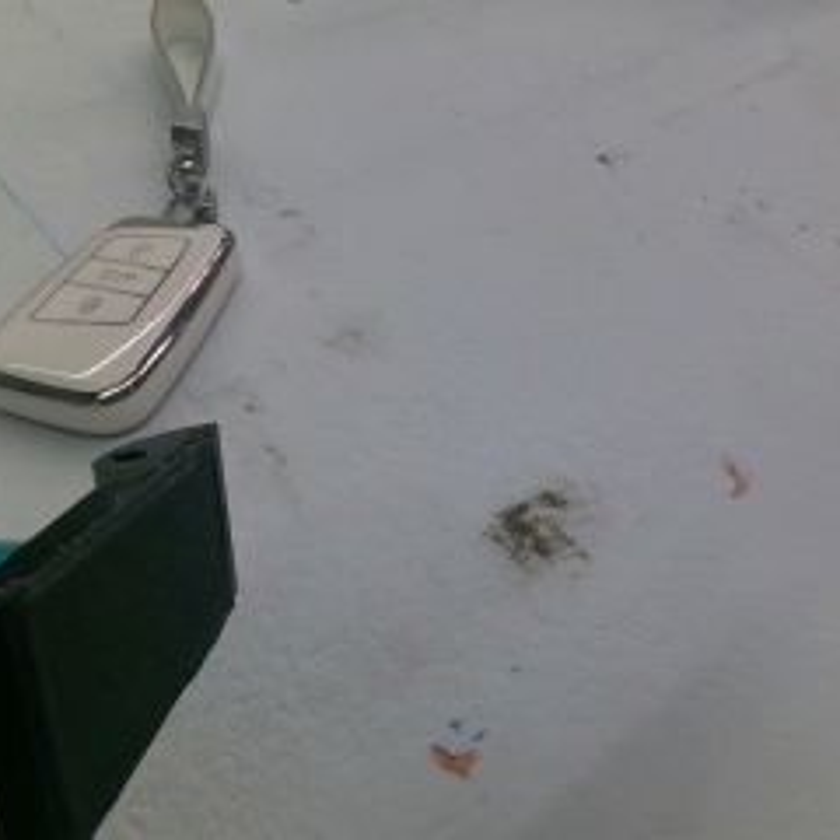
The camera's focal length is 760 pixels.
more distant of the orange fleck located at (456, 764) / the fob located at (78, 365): the fob
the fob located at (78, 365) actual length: 0.068m
